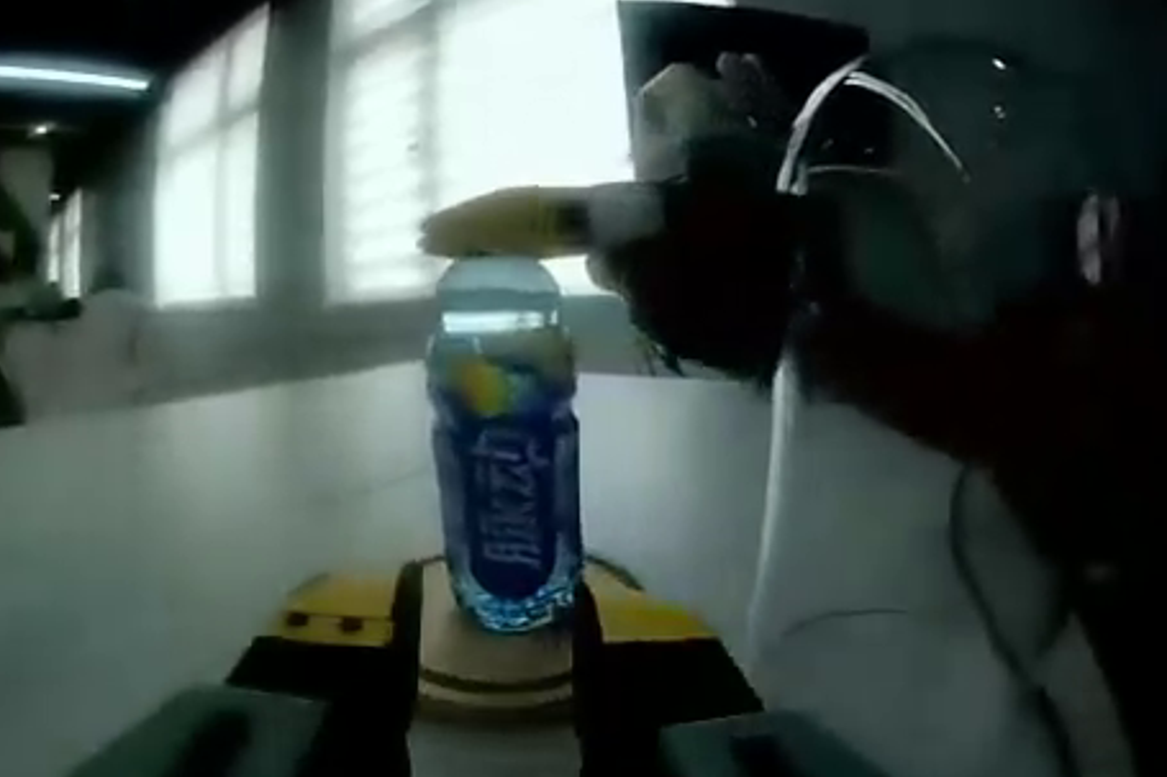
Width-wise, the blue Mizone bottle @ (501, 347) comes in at 6.6cm.
